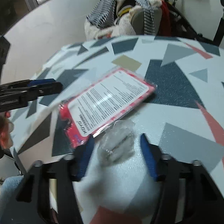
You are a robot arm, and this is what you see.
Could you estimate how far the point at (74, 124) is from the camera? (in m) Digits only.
0.165
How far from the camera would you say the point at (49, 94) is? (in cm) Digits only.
15.3
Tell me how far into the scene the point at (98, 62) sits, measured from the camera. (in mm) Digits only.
288
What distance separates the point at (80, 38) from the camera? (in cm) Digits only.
88.2
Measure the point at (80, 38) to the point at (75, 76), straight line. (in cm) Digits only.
90.5
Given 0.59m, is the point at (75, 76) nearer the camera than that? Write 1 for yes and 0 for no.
1
